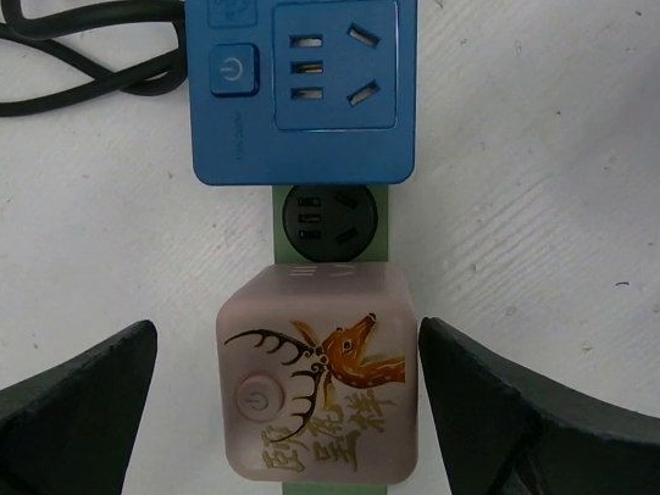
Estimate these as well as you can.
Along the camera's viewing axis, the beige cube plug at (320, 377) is 0.131 meters out.
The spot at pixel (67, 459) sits 0.090 meters from the camera.
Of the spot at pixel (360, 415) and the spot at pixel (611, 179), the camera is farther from the spot at pixel (611, 179).
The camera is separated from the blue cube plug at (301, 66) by 0.120 meters.
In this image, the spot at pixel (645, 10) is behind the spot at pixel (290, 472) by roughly 0.051 meters.
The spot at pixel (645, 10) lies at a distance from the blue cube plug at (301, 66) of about 0.154 meters.
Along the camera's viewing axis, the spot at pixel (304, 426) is 0.134 meters out.
